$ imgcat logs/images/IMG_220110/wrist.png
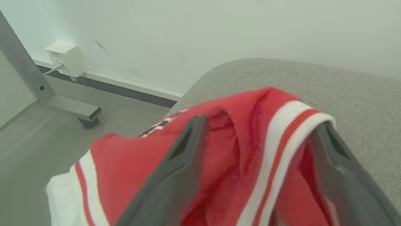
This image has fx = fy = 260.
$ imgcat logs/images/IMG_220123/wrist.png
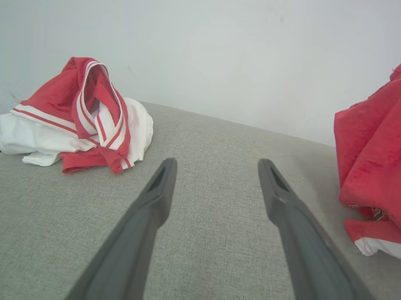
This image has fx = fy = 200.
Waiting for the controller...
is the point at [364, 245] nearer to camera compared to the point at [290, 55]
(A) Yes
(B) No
(A) Yes

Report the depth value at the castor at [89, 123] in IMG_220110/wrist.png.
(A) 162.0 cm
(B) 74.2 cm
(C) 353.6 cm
(B) 74.2 cm

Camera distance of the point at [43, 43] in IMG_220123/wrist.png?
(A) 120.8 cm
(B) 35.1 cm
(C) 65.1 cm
(C) 65.1 cm

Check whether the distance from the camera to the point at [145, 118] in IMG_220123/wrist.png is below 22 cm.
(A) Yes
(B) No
(B) No

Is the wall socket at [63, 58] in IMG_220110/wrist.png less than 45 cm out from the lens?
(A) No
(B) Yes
(A) No

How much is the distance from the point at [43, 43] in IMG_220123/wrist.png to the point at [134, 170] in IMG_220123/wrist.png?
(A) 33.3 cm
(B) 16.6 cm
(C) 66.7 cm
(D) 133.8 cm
(C) 66.7 cm

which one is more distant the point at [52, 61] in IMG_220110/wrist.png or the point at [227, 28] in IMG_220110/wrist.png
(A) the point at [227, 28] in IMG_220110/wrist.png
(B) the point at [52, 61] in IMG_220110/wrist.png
(B) the point at [52, 61] in IMG_220110/wrist.png

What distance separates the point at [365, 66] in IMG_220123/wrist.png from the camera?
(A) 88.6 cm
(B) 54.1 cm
(B) 54.1 cm

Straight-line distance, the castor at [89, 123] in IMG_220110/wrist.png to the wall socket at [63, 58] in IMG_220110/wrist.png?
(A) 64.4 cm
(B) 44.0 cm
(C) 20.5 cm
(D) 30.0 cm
(C) 20.5 cm

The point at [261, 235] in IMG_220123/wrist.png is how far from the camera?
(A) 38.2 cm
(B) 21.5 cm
(B) 21.5 cm

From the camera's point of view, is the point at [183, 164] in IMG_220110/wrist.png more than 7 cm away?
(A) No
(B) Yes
(B) Yes

